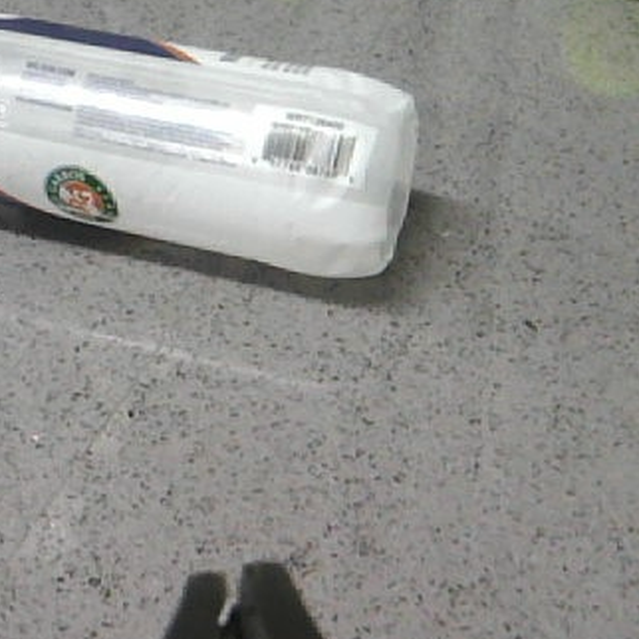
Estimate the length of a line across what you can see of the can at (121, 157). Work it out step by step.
Physical size ≈ 7.0 cm
Endpoints: (106, 225), (147, 41)
Size in pixels = √((147 − 106)² + (225 − 41)²) = 189 px
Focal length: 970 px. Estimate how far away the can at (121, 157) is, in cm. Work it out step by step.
Distance = focal length × physical size / size in pixels = 970 × 7.0 / 189 = 35.9 cm
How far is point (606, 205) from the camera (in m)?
0.411
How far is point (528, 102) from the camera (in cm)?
46.0
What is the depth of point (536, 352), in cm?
36.0
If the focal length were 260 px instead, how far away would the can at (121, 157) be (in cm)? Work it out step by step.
Distance = focal length × physical size / size in pixels = 260 × 7.0 / 189 = 9.6 cm
